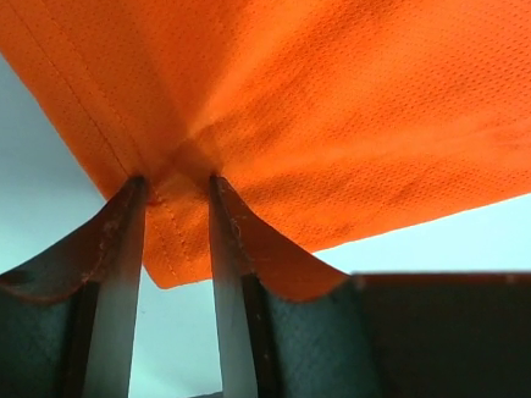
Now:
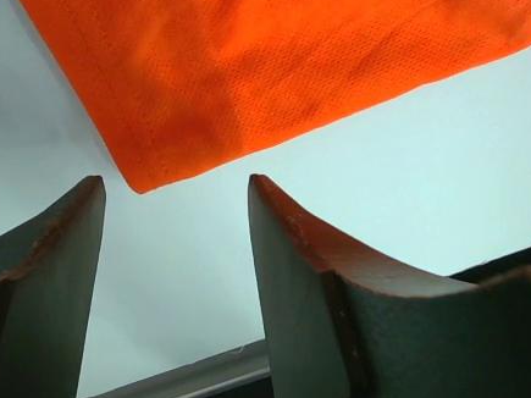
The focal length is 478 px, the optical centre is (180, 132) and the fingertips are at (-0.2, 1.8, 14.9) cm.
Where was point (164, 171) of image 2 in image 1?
[192, 272]
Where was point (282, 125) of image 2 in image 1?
[315, 239]
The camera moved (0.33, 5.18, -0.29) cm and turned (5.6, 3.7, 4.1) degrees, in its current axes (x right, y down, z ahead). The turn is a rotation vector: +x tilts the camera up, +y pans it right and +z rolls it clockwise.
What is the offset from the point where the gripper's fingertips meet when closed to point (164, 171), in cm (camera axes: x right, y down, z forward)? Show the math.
In image 1: (192, 272)
Lens distortion: small
Corrected for the turn = (192, 272) rotated by (-5.6, -3.7, -4.1) degrees = (173, 324)
Parallax in y = 324 - 171 = 153 px
Pixels from centre = 324 - 132 = 192 px
Depth = (focal length * move down - pixels from centre * move ahead) / parallax = (478 * 5.18 - 192 * (-0.29)) / 153 = (2476.04 - (-55.68)) / 153 = 2531.72 / 153 = 16.5 cm
Right of the camera = (x - centre x) * depth / focal length = (164 - 180) * 16.5 / 478 = -0.6 cm
Down from the camera = (y - centre y) * depth / focal length = (171 - 132) * 16.5 / 478 = 1.3 cm
From the fingertips = (right, down, depth) - fingertips = (-0.6, 1.3, 16.5) - (-0.2, 1.8, 14.9) = (-0.4, -0.5, 1.6) cm
Would the fingertips close on that exact spot? maybe
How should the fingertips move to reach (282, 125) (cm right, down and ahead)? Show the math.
In image 1: (315, 239)
Lens distortion: small
Corrected for the turn = (315, 239) rotated by (-5.6, -3.7, -4.1) degrees = (294, 278)
Parallax in y = 278 - 125 = 153 px
Pixels from centre = 278 - 132 = 146 px
Depth = (focal length * move down - pixels from centre * move ahead) / parallax = (478 * 5.18 - 146 * (-0.29)) / 153 = (2476.04 - (-42.34)) / 153 = 2518.38 / 153 = 16.5 cm
Right of the camera = (x - centre x) * depth / focal length = (282 - 180) * 16.5 / 478 = 3.5 cm
Down from the camera = (y - centre y) * depth / focal length = (125 - 132) * 16.5 / 478 = -0.2 cm
From the fingertips = (right, down, depth) - fingertips = (3.5, -0.2, 16.5) - (-0.2, 1.8, 14.9) = (3.7, -2.0, 1.6) cm
Would the fingertips close on that exact spot? no
